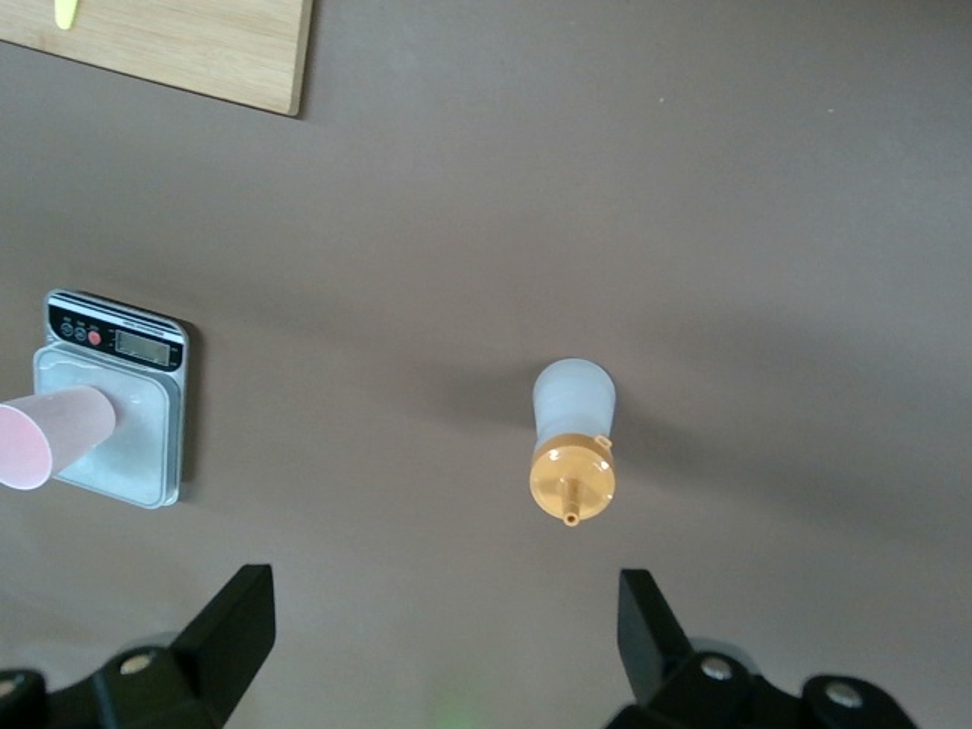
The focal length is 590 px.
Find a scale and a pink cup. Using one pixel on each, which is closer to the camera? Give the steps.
Scale: at (123, 350), depth: about 55.3 cm
Pink cup: at (49, 429), depth: about 47.8 cm
Comparison: 47.8 < 55.3
Closer to the camera: pink cup
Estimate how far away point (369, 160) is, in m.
0.48
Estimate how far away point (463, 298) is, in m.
0.50
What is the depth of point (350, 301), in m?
0.52
